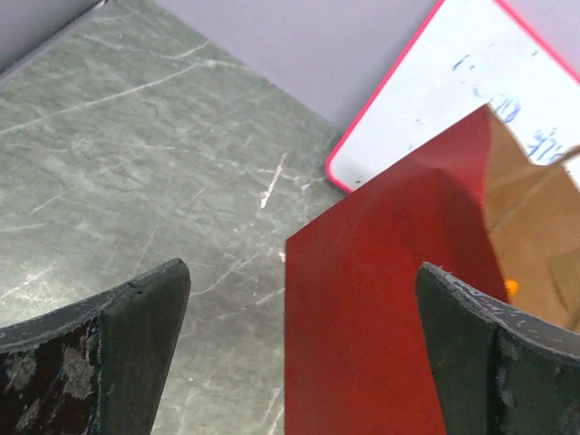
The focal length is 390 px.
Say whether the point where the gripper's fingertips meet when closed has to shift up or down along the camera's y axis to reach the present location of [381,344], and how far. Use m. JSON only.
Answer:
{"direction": "down", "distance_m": 0.076}

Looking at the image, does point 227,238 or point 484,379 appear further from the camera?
point 227,238

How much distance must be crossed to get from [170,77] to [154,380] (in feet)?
1.491

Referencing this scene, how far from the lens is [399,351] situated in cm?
26.9

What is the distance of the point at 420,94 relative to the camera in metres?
0.490

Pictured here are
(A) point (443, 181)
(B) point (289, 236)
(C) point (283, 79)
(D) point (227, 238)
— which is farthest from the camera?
(C) point (283, 79)

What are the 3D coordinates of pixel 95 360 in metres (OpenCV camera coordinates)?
(-0.043, 0.032, 0.090)

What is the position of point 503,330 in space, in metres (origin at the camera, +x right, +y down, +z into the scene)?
(0.045, 0.024, 0.079)

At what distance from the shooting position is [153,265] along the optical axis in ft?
1.234

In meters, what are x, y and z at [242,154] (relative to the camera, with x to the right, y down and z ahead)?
(-0.059, -0.080, 0.501)

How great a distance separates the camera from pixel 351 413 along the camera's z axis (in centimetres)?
29.5

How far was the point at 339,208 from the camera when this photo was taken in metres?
0.388

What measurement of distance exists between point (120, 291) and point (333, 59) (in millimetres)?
522

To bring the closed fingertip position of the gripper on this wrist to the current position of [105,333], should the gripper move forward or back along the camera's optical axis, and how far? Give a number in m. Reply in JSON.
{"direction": "back", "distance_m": 0.055}

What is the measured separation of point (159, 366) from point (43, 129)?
1.153ft

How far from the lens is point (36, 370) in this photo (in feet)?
0.235

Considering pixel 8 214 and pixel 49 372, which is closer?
pixel 49 372

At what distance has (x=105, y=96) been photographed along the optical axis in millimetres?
439

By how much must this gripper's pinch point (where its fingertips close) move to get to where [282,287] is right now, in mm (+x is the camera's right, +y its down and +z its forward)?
(-12, 59, 286)

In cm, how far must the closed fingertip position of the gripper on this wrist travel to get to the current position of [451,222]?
14.4

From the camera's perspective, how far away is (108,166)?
40.1 cm

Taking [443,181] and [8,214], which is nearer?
[443,181]

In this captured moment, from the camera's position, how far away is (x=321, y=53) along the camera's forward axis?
0.556 m

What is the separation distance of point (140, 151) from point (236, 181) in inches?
4.36

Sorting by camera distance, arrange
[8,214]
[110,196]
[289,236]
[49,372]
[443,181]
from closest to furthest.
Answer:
[49,372], [443,181], [8,214], [110,196], [289,236]

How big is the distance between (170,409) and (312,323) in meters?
0.139

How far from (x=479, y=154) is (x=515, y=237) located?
14.6 centimetres
